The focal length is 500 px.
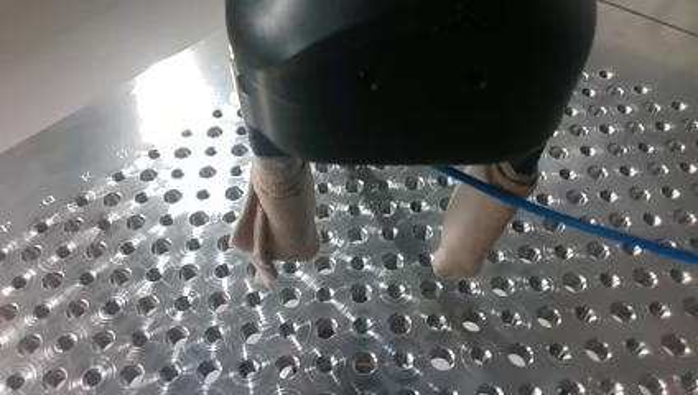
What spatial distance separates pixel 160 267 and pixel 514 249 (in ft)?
0.491

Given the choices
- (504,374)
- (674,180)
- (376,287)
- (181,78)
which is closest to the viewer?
(504,374)

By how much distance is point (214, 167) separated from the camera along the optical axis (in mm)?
247

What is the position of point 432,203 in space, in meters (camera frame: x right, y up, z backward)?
(0.035, 0.005, -0.228)

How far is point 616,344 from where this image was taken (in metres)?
0.184

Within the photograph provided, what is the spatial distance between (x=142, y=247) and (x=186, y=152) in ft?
0.194

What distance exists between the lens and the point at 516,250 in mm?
210

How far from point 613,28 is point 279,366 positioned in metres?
0.277

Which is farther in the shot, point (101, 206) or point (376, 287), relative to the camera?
point (101, 206)

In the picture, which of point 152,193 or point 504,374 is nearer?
point 504,374

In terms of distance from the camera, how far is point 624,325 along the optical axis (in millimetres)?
188

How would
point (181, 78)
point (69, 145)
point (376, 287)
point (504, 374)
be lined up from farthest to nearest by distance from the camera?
point (181, 78) → point (69, 145) → point (376, 287) → point (504, 374)

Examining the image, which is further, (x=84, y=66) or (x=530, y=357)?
(x=84, y=66)

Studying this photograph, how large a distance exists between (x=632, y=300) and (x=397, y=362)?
0.095m

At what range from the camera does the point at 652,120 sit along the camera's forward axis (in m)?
0.254

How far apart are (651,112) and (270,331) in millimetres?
222

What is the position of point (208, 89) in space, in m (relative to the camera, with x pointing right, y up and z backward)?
(-0.083, 0.070, -0.284)

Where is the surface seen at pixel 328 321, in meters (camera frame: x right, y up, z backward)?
(-0.010, -0.042, -0.195)

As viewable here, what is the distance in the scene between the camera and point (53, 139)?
0.263 metres

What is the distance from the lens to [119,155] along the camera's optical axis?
0.254 metres

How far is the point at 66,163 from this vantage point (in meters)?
0.252

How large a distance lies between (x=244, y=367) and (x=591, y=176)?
175mm

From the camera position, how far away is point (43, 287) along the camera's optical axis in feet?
0.684
